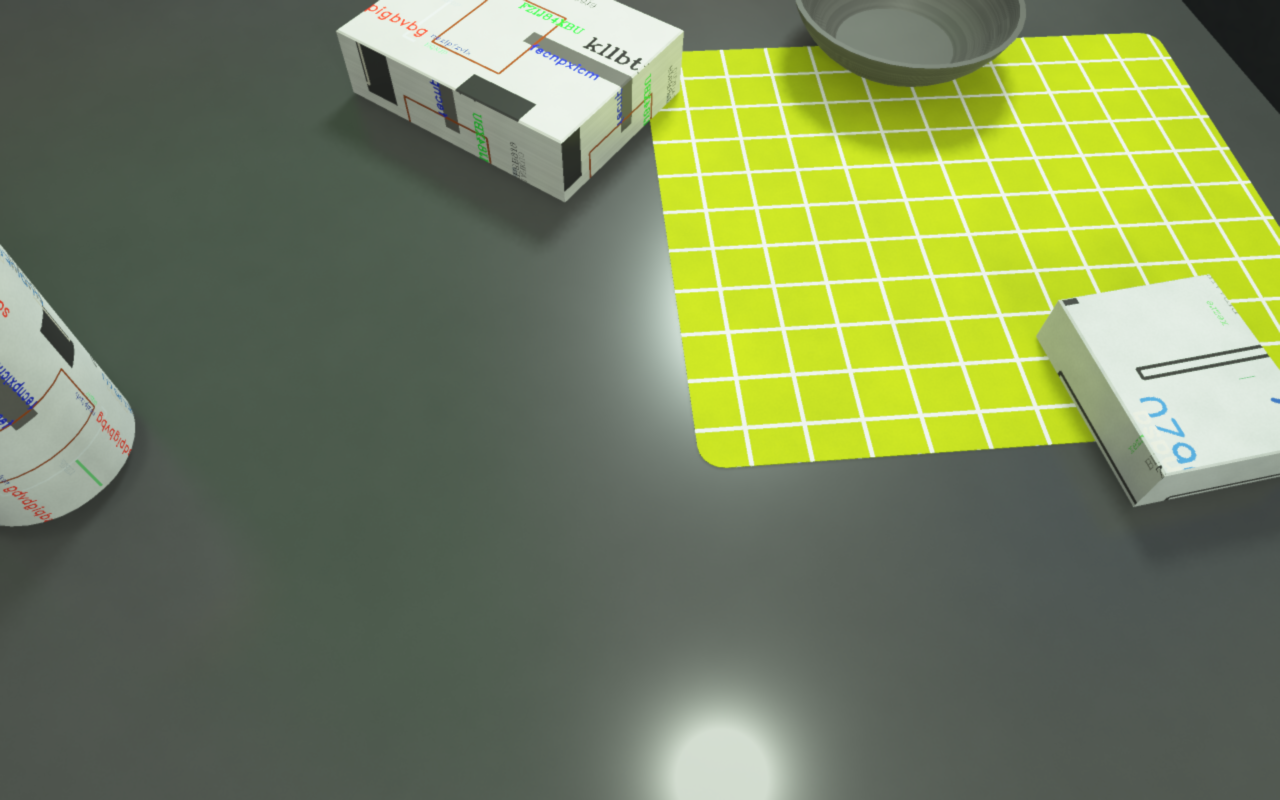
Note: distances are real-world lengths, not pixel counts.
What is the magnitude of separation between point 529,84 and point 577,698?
279mm

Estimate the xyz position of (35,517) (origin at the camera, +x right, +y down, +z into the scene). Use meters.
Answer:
(-0.222, 0.043, 0.339)

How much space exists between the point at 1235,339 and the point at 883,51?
240 millimetres

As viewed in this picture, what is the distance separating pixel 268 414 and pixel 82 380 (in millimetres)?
69

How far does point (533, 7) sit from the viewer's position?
468 mm

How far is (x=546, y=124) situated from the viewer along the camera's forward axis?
42.0 centimetres

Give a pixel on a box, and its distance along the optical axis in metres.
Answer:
[1169,387], 0.361 metres

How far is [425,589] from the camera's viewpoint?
338 millimetres

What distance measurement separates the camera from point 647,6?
0.53 metres

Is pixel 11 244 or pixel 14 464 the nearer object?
pixel 14 464

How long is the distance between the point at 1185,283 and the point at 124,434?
17.13 inches

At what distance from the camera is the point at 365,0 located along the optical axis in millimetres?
532

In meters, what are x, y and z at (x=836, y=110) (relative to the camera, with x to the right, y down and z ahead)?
(0.104, -0.153, 0.487)

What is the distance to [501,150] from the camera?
445 millimetres

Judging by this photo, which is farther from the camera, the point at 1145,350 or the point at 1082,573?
the point at 1145,350

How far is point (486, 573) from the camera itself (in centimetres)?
34.2

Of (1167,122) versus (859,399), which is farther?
(1167,122)

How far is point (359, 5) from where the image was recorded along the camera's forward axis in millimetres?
530
